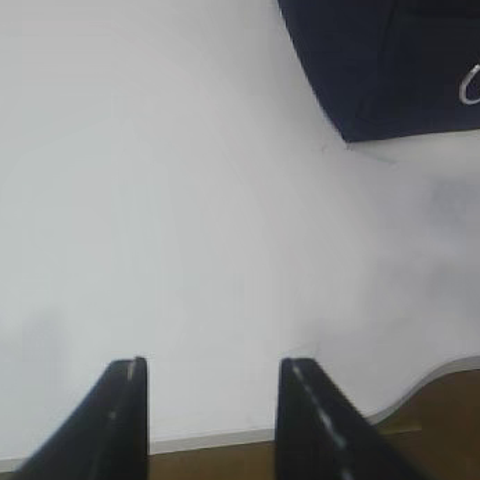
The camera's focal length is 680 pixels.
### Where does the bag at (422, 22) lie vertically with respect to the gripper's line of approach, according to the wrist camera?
up 53 millimeters

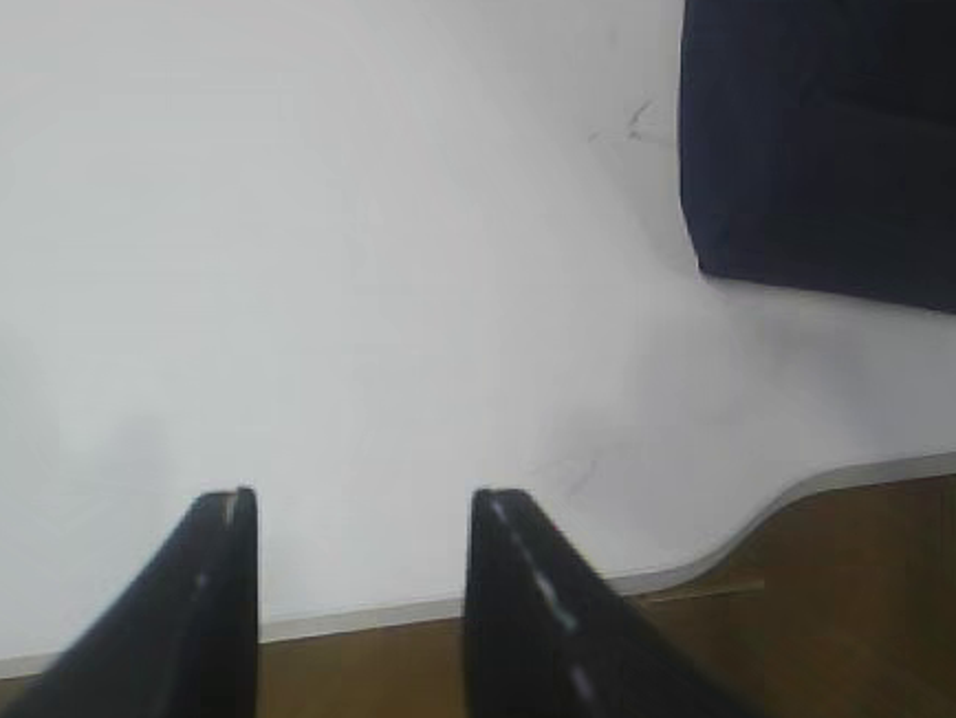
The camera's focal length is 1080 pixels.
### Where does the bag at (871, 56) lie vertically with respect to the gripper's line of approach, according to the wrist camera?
up 29 millimeters

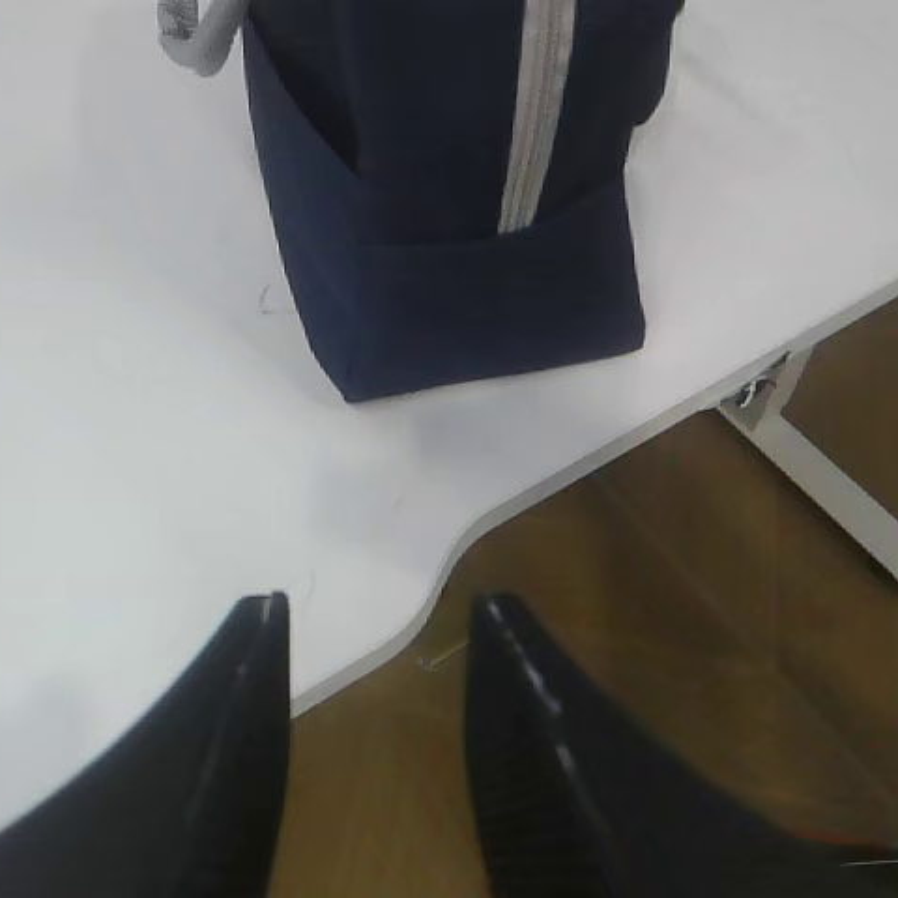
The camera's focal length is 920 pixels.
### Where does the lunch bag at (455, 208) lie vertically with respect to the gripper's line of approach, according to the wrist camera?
up 31 millimeters

